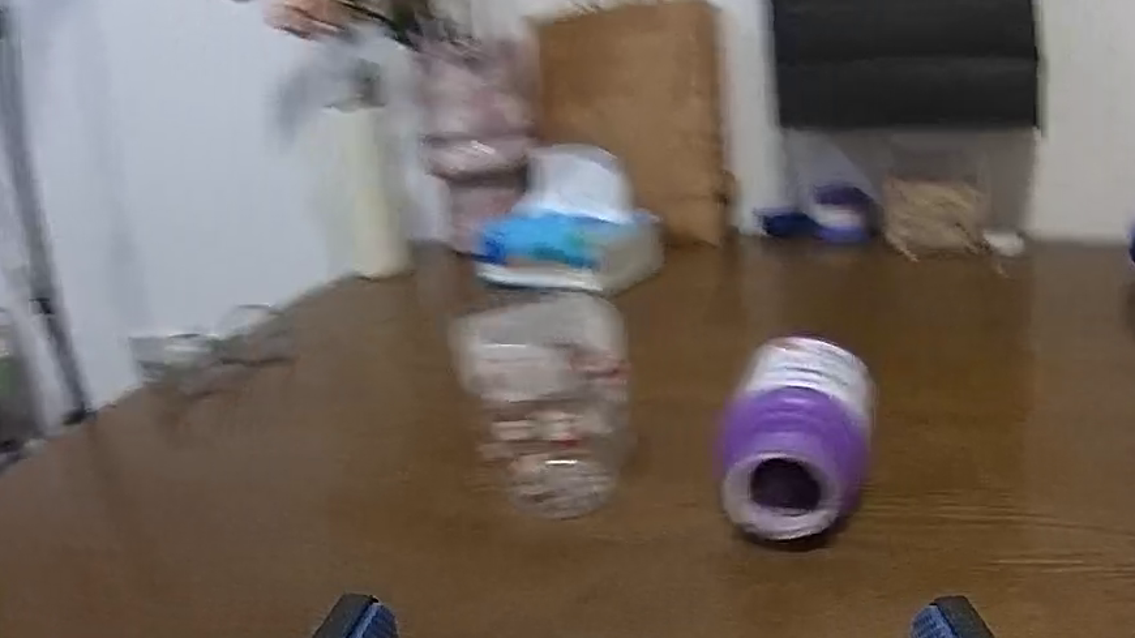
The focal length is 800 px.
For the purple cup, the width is 2.5 inches.
